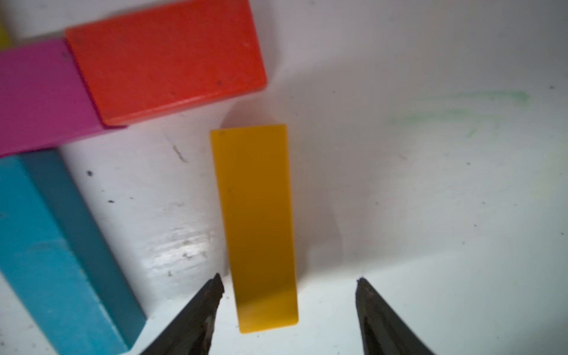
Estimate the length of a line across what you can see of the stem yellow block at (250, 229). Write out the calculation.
True size: about 2.6 cm
Edges: (225, 231), (292, 226)
Size in pixels = sqrt((292 - 225)^2 + (231 - 226)^2) = 67 px
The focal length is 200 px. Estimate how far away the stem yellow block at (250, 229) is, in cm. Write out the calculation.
Depth = focal length * true size / size in pixels = 200 * 2.6 / 67 = 7.8 cm
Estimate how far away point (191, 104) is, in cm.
7.3
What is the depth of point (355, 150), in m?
0.09
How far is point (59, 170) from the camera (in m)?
0.08
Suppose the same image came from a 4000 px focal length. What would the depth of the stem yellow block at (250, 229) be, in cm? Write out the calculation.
Depth = focal length * true size / size in pixels = 4000 * 2.6 / 67 = 155.2 cm
